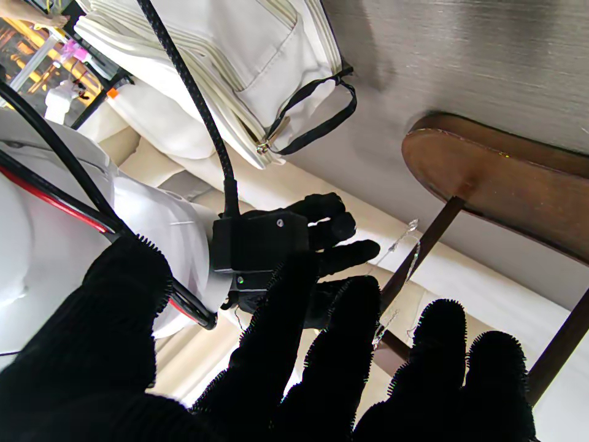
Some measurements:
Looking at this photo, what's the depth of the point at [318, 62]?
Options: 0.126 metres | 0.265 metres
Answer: 0.265 metres
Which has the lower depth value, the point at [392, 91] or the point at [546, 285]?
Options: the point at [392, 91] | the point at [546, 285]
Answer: the point at [392, 91]
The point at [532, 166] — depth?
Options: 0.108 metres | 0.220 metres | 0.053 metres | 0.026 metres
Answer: 0.220 metres
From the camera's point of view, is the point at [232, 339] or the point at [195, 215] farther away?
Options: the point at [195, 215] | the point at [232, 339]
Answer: the point at [232, 339]
